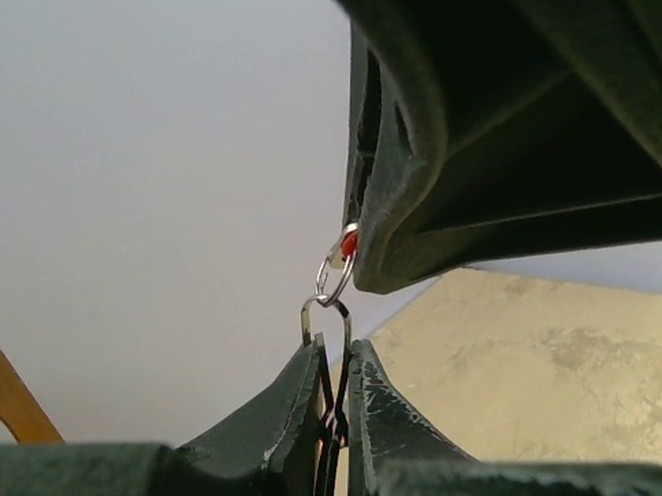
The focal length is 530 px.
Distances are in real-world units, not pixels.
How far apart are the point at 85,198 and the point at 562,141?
0.60 meters

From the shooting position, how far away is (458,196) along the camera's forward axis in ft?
0.32

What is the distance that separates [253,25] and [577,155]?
0.69m

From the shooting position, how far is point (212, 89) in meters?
0.68

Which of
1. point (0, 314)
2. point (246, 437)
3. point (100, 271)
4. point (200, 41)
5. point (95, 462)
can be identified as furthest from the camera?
point (200, 41)

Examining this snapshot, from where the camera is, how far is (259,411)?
92 millimetres

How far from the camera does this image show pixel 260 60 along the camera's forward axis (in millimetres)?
717

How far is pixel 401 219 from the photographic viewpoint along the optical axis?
9.0cm

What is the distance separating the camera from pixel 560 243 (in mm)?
106

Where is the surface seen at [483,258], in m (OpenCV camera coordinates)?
(0.034, 0.002, 0.117)

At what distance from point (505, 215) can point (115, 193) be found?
1.959 feet

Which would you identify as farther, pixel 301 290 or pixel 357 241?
pixel 301 290

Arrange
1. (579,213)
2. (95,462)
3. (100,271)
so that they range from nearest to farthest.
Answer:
1. (95,462)
2. (579,213)
3. (100,271)

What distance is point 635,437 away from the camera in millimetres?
487

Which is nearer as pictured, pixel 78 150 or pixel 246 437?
pixel 246 437

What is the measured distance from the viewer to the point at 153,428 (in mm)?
665

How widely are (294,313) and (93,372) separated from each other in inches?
10.84

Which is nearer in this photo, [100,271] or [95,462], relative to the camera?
[95,462]

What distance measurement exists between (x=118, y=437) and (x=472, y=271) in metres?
0.59

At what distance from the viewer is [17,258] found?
0.57 meters

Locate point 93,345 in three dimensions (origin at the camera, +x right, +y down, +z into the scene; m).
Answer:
(-0.269, 0.111, 0.618)

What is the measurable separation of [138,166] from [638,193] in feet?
2.04

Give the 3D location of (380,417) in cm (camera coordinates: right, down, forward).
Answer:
(0.8, 2.9, 8.8)
